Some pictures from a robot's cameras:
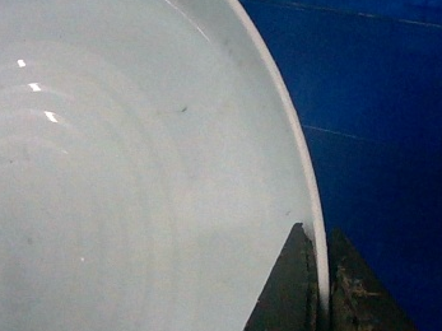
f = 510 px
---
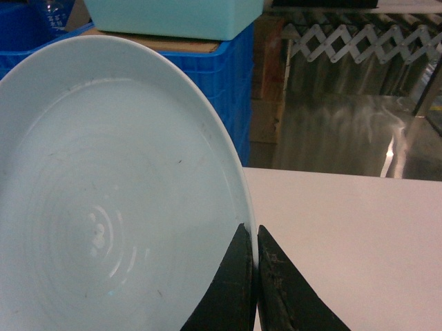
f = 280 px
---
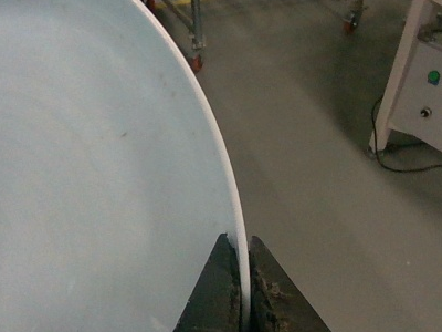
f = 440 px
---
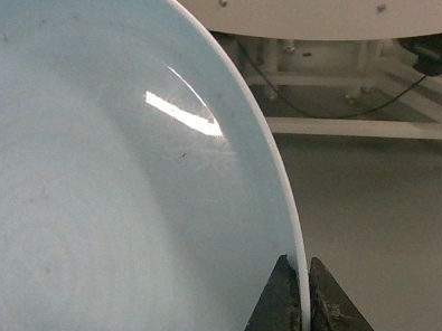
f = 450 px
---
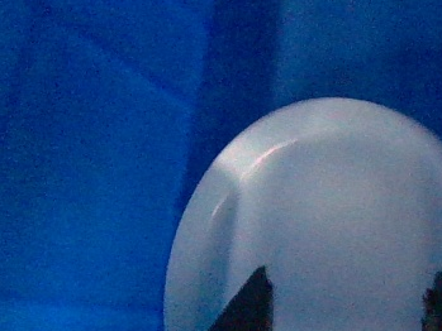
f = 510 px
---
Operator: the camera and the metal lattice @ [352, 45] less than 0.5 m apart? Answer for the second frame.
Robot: no
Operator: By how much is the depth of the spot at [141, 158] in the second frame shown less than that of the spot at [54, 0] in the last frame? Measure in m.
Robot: 0.138 m
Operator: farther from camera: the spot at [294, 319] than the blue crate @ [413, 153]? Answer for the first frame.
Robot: no
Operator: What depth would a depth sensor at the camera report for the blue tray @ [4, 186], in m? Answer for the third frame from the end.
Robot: 0.128 m
